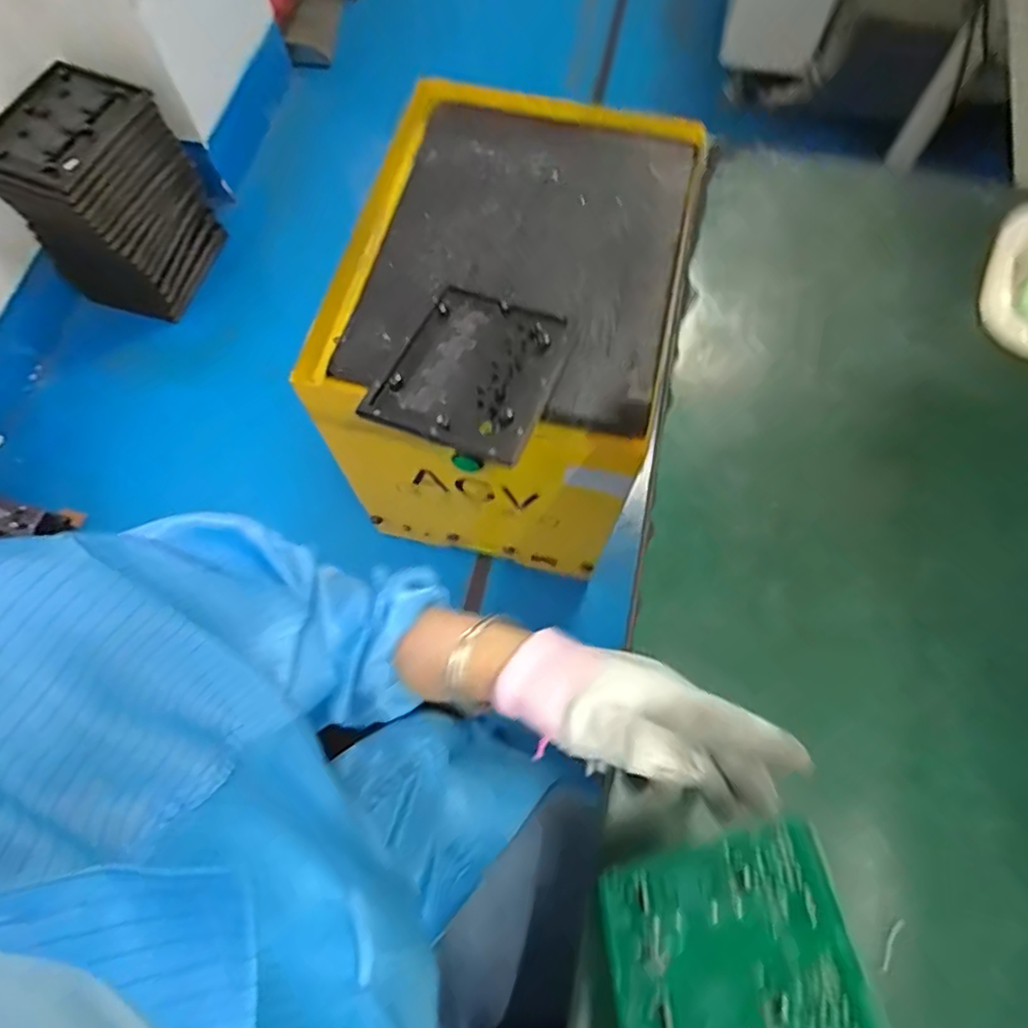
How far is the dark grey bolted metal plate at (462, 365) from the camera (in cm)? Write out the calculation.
Edges: (405, 344), (548, 403)
Physical size ≈ 18.5 cm
Size in pixels = √((548 − 405)² + (403 − 344)²) = 155 px
Focal length ≈ 620 px
Depth = focal length × physical size / size in pixels = 620 × 18.5 / 155 = 74.0 cm
